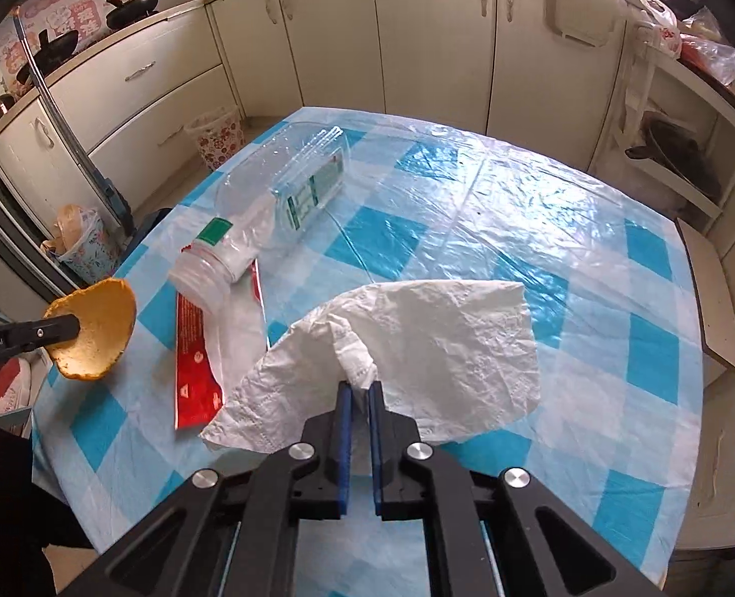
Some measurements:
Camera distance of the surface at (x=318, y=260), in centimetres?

20.8

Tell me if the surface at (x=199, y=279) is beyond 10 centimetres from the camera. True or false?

true

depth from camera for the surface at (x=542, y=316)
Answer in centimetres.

17.0

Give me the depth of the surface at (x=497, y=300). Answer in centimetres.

12.8

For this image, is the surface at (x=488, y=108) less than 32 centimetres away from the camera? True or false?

false

